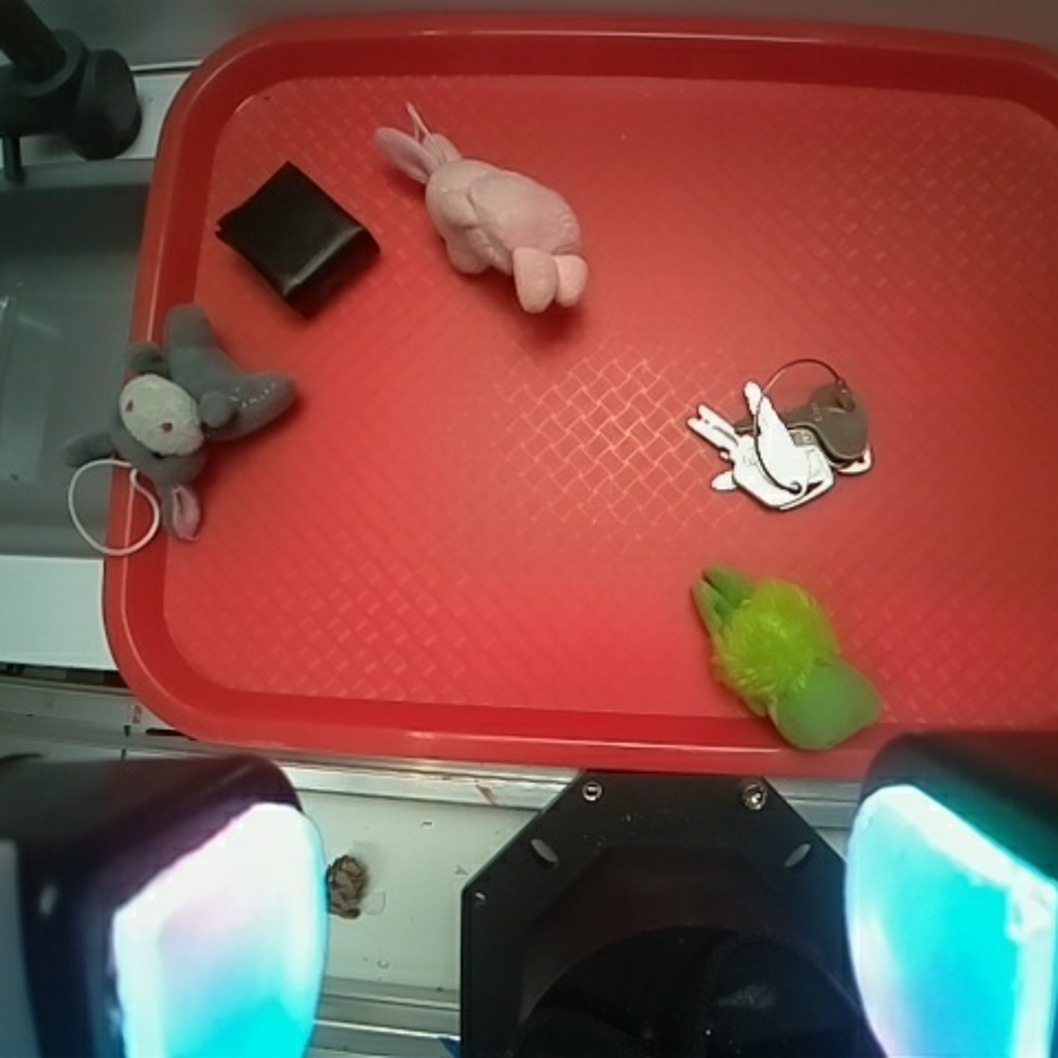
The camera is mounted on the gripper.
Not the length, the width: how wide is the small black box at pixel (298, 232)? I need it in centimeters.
5.5 cm
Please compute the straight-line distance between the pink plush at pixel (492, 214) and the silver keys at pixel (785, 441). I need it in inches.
5.7 in
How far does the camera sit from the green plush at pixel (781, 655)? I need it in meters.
0.256 m
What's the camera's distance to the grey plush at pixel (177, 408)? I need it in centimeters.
27.1 cm
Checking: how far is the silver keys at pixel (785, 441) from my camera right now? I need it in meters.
0.290 m
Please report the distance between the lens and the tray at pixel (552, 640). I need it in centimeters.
29.0 cm
